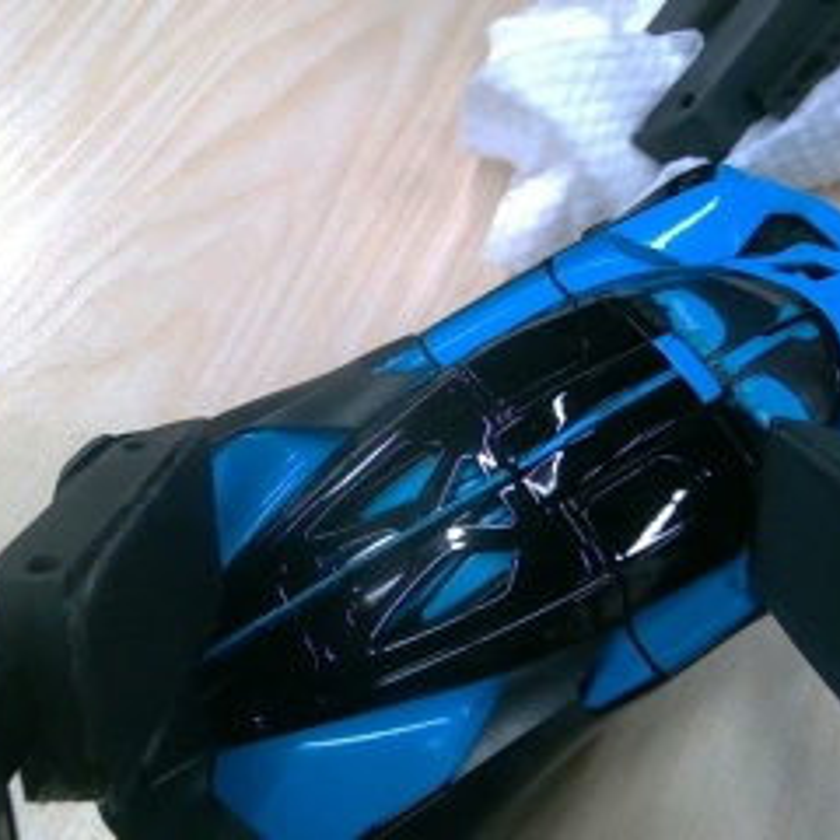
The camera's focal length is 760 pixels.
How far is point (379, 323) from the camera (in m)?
0.148
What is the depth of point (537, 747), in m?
0.091
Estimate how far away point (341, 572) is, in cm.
9.6
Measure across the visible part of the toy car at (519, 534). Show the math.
Physical size ≈ 5.9 cm
Endpoints: (409, 337), (614, 704)
Size in the image = sqrt((614 - 409)^2 + (704 - 337)^2) = 420 px
